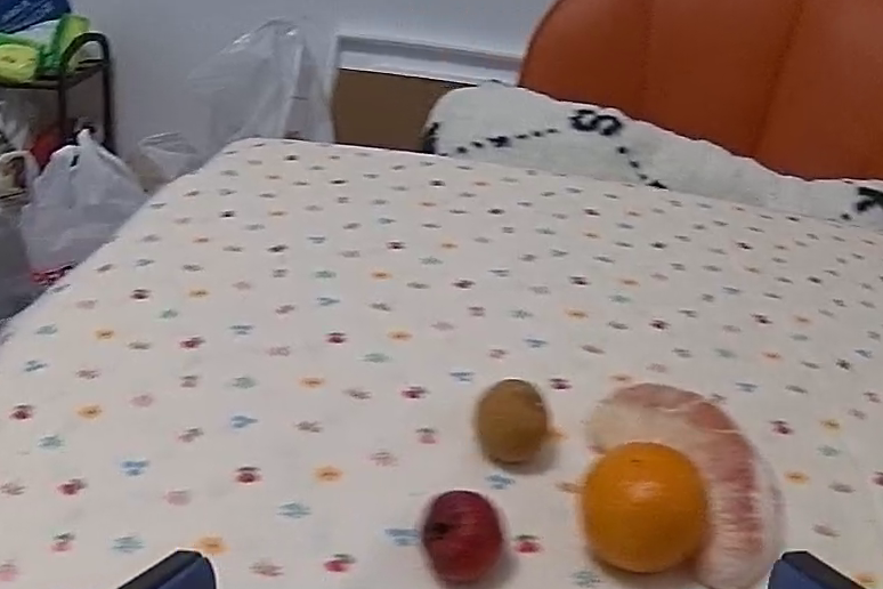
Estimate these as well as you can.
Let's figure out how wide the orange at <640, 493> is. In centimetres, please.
around 3.6 cm

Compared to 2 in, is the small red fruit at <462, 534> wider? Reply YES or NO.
NO

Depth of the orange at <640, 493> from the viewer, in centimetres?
around 23.3 cm

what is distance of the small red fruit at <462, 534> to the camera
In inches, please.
around 8.9 in

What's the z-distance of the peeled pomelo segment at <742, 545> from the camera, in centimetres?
around 24.4 cm

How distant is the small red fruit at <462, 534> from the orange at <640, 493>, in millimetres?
around 51 mm

